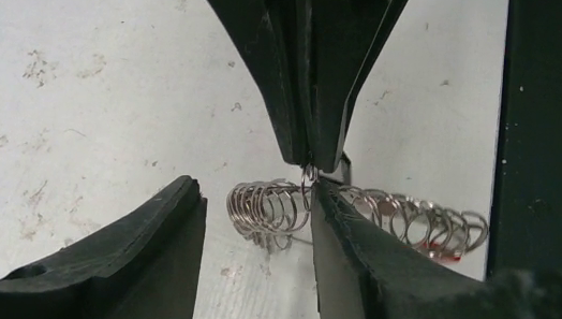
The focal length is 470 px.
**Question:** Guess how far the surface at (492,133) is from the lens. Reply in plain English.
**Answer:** Roughly 31.3 cm from the viewpoint.

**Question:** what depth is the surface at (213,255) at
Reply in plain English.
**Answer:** Depth: 29.8 cm.

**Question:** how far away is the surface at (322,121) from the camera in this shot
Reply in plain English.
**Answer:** 13.8 cm.

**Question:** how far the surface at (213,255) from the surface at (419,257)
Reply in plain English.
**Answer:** My estimate is 22.6 cm.

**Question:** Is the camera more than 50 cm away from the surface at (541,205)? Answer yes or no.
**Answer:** no

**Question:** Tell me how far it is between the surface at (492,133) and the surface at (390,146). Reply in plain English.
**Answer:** ~6.8 cm

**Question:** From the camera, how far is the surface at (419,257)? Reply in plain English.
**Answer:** The depth is 8.6 cm.

